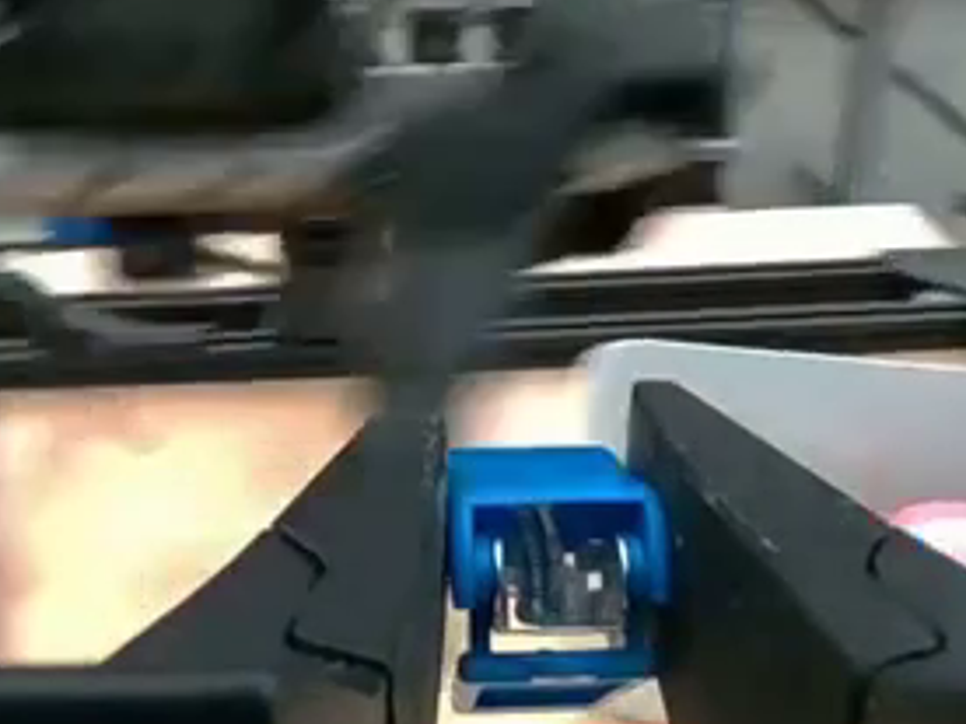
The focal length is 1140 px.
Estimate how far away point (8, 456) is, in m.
0.570
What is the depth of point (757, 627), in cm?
7.1
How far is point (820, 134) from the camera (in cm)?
306.8
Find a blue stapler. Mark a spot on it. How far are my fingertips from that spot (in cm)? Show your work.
Where the fingertips would meet: at (535, 434), depth ≈ 10.9 cm
Blue stapler: at (551, 571), depth ≈ 9.1 cm
Forward = object depth − fingertip depth = 9.1 − 10.9 = -1.8 cm
Right of the fingertips ≈ 0.0 cm
Down from the fingertips ≈ 0.8 cm
Distance = √(forward² + right² + down²) = √((-1.8)² + 0.0² + 0.8²) = 2.0 cm
